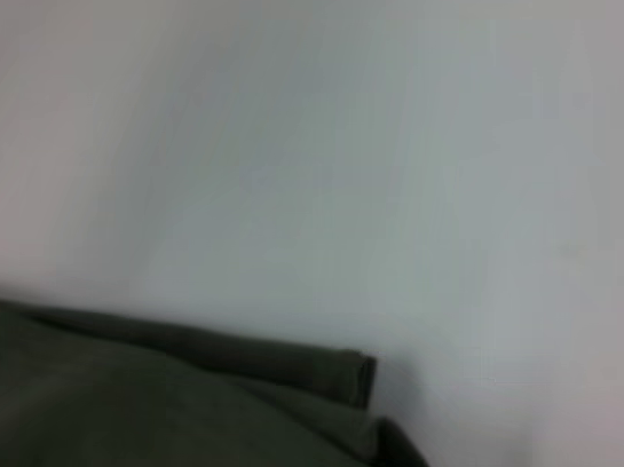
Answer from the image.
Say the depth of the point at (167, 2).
15.1 in
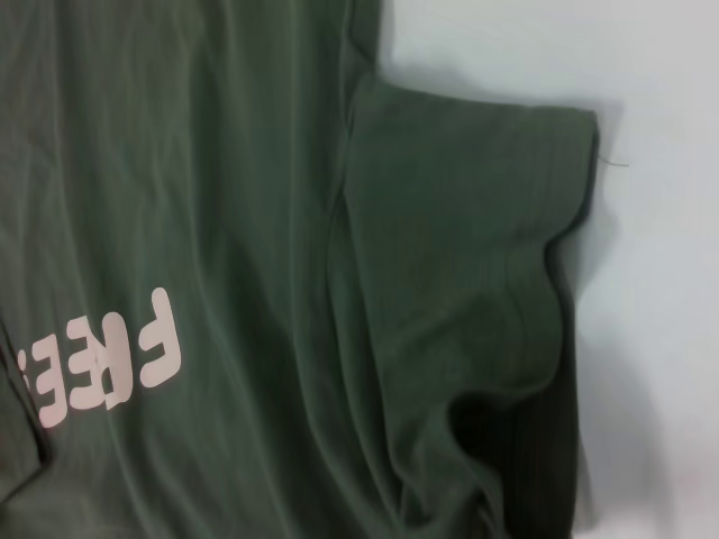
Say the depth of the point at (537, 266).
9.0 in
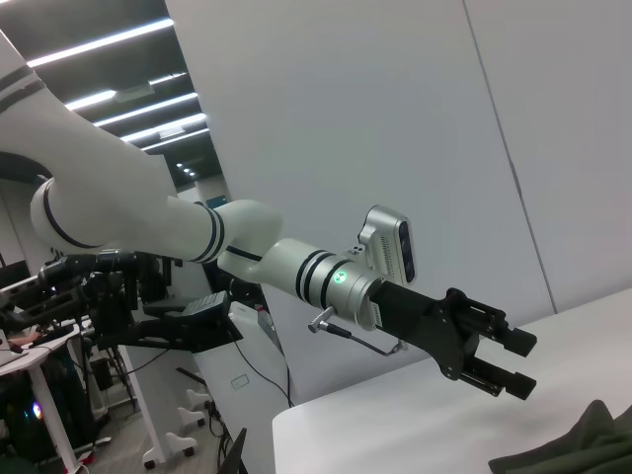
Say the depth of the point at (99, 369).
163.0 in
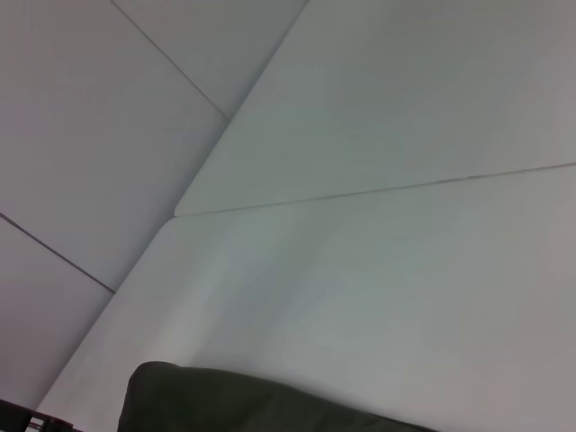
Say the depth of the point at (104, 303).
36.1 in
